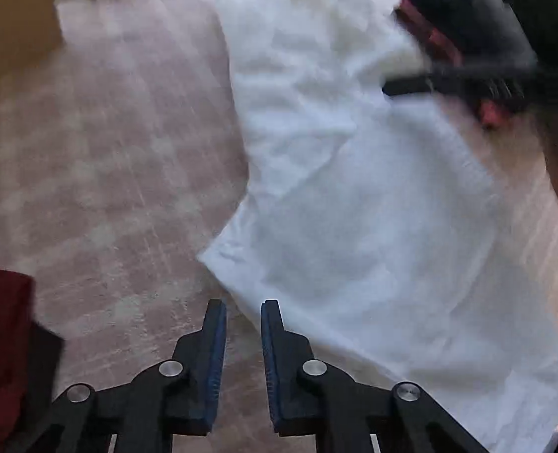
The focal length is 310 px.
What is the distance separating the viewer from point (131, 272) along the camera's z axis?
13.3 centimetres

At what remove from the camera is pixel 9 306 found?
0.103m

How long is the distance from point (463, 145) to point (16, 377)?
1.181ft

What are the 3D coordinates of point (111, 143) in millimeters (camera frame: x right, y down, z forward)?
(-93, -47, 148)

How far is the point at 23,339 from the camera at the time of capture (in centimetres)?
10.1

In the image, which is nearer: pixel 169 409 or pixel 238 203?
pixel 169 409

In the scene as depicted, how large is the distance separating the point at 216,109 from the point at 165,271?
0.103 meters

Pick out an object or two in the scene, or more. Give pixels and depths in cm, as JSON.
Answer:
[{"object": "white garment", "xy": [350, 200], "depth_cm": 16.9}]

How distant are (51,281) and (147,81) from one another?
5.28 inches

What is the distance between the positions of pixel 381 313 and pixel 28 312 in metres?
0.183

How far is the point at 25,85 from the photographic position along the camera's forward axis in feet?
0.441

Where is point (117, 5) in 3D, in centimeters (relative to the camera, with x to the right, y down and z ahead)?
(-12.8, -18.6, 17.8)

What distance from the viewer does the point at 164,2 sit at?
0.193 m

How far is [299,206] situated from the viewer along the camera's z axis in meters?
0.160

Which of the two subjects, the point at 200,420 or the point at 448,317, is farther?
the point at 448,317

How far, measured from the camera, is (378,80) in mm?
227

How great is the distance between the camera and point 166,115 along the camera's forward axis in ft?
0.539

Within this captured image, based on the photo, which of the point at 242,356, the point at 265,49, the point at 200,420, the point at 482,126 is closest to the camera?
the point at 200,420
